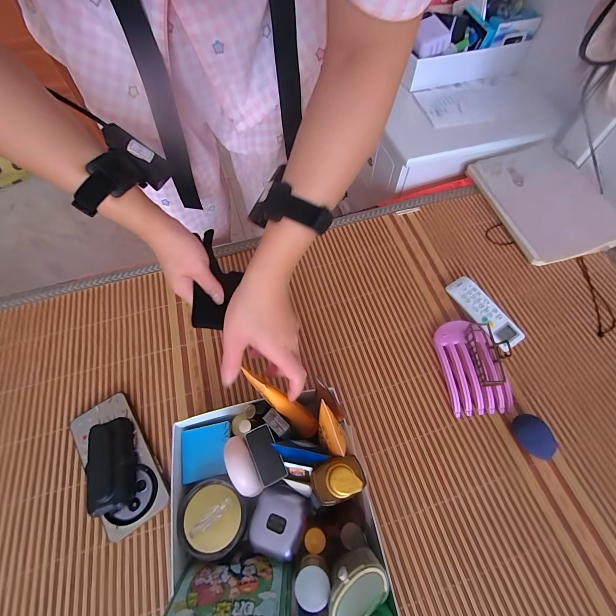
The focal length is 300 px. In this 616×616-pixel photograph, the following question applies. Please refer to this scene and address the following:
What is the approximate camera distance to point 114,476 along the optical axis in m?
0.37

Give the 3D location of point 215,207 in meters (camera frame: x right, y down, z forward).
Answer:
(-0.172, -0.186, 0.563)

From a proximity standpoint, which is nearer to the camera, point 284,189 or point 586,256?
point 284,189

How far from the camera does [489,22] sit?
0.67 metres

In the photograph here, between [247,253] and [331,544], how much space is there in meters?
0.45

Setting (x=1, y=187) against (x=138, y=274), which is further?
(x=1, y=187)

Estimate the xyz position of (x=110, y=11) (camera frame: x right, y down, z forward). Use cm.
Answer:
(-19.5, -29.3, 30.1)

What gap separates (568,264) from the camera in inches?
22.25

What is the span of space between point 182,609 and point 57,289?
20.57 inches

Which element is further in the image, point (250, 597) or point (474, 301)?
point (474, 301)

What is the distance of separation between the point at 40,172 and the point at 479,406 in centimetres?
56.2

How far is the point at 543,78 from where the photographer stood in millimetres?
666

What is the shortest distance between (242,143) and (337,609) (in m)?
0.54

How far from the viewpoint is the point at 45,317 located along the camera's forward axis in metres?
0.56

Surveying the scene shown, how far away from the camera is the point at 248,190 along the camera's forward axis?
52.5 cm

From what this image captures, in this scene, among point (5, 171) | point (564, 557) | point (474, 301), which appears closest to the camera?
point (564, 557)

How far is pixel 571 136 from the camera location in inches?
24.44

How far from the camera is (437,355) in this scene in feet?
1.54

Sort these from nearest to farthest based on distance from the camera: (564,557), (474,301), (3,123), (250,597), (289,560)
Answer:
(3,123)
(250,597)
(289,560)
(564,557)
(474,301)

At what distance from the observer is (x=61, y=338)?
0.56 m

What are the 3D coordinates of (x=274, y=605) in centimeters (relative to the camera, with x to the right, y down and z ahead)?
(-3.1, 27.0, 27.6)

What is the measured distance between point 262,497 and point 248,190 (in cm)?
45.6

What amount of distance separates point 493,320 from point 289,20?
0.49 m
